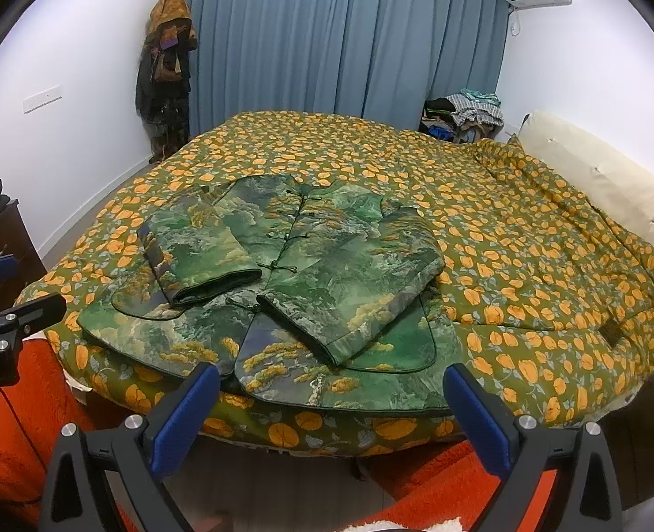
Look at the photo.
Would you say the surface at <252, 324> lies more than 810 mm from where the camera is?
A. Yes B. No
B
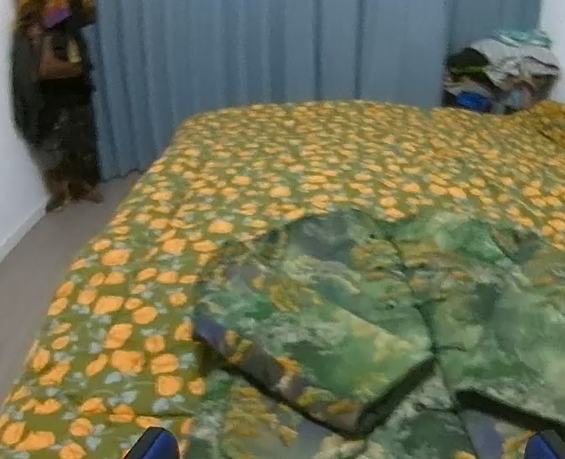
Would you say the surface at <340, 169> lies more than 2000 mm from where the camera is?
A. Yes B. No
B
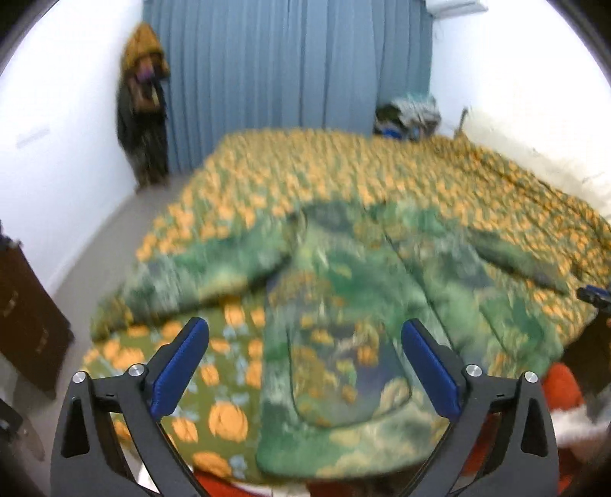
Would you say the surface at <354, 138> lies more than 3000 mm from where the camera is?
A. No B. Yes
A
